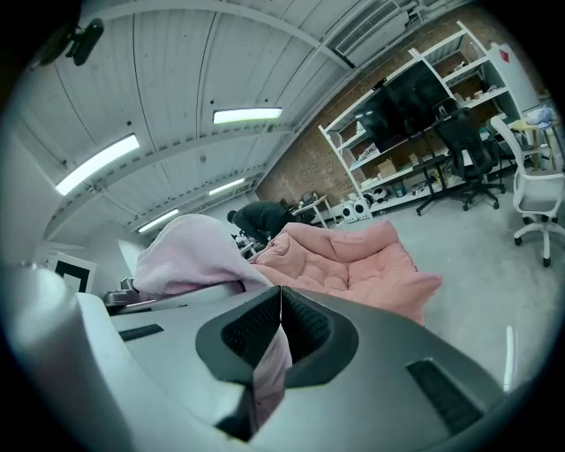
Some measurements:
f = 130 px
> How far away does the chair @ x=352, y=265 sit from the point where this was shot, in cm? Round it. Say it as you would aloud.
seventy-seven centimetres
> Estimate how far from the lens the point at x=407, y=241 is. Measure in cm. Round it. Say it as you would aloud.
one hundred seventeen centimetres
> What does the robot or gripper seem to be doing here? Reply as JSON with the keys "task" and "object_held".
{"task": "handling or folding a piece of fabric", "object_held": "pale pink cloth"}
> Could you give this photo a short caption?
Gripper handling pink fabric in a workshop
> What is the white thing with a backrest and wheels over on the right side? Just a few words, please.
A white office chair
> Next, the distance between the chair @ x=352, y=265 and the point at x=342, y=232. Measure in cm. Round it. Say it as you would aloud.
twenty-two centimetres
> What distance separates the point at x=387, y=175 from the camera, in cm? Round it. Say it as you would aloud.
one hundred seventy centimetres
